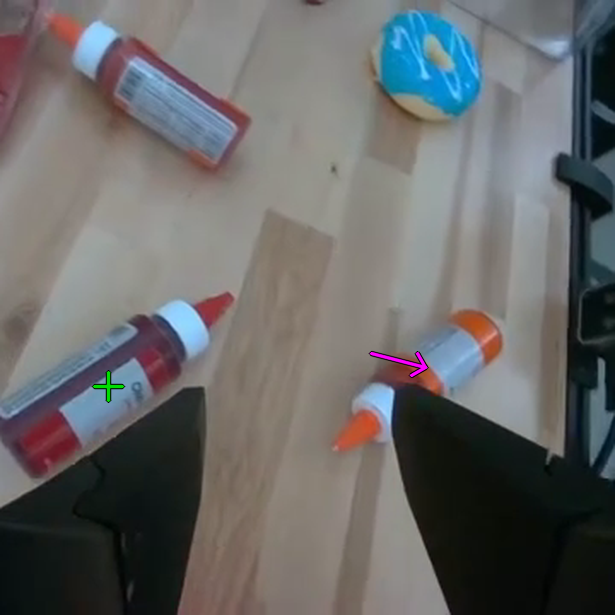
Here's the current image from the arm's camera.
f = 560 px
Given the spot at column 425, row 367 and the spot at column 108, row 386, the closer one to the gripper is the spot at column 108, row 386.
